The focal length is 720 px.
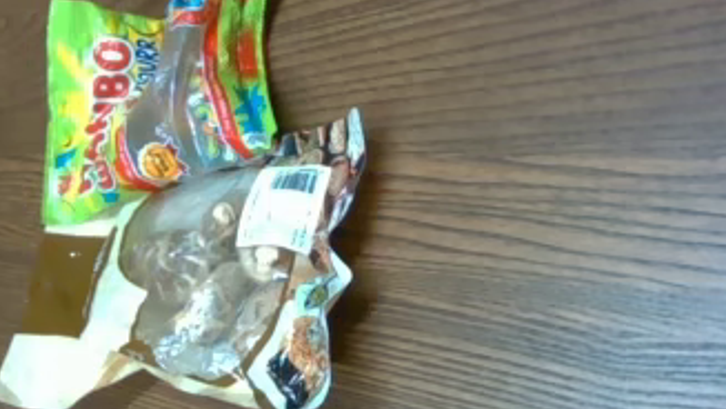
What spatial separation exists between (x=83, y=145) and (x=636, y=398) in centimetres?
33.2

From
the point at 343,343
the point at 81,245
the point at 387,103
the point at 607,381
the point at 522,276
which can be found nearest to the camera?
the point at 607,381

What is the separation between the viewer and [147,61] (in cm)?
43.4

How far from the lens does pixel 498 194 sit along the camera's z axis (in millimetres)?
340

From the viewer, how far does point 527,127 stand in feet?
1.128

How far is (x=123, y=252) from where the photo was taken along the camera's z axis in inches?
15.57

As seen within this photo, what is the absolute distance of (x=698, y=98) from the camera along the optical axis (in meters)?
0.316

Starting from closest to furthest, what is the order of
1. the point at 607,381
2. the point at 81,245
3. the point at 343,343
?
the point at 607,381 → the point at 343,343 → the point at 81,245

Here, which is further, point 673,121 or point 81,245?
point 81,245

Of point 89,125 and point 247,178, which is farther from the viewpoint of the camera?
point 89,125

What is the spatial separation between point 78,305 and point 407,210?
0.193 metres

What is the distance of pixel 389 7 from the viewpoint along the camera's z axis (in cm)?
39.9

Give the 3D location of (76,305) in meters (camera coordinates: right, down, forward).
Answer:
(-0.164, 0.057, 0.391)

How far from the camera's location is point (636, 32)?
335 millimetres

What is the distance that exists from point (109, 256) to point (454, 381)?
0.208m

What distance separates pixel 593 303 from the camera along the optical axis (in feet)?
1.011

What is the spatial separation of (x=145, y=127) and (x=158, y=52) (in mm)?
56

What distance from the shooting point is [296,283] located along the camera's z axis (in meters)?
0.330

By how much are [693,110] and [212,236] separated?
0.223 m

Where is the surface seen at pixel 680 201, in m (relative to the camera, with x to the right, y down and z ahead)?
(0.125, -0.001, 0.306)

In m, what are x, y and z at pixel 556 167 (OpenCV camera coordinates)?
(0.083, -0.015, 0.332)

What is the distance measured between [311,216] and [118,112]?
0.530 feet

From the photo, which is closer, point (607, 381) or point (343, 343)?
point (607, 381)
